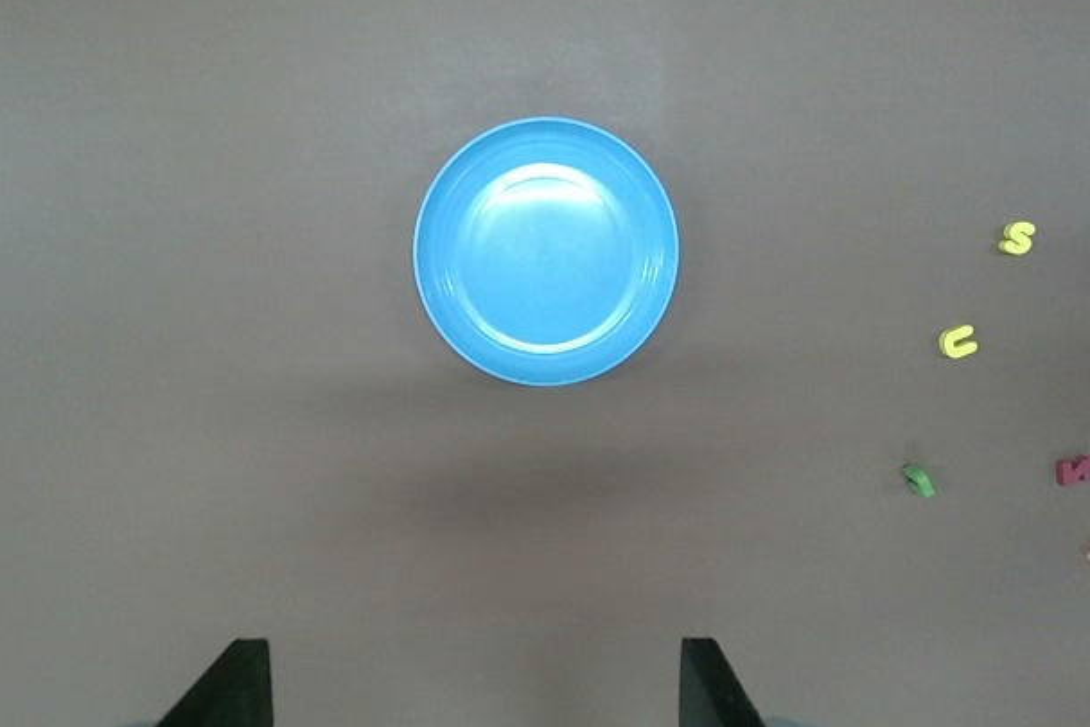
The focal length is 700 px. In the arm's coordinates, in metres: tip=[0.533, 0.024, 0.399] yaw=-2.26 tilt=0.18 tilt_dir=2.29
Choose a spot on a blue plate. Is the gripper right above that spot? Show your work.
Blue plate: at (545, 228)
Going straight down, the gripper lands at: (521, 337)
Error right in the image ~ 0.020 m
Error up in the image ~ 0.083 m
Image right, in the arm's axes = (cos(yaw), sin(yaw)) = (cos(-2.26), sin(-2.26)) = (-0.636, -0.772)
Image up, in the arm's axes = (-sin(yaw), cos(yaw)) = (0.772, -0.636)
Move = error right * image right + error up * image up = 0.020 * (-0.636, -0.772) + 0.083 * (0.772, -0.636) = (0.051, -0.068) m
Goal = tip + move = (0.533, 0.024) + (0.051, -0.068) = (0.584, -0.044) m
Distance to move = sqrt(0.051**2 + (-0.068)**2) = 0.085 m
Lined up (within 0.02 m)? 0.085 >= 0.02, so no
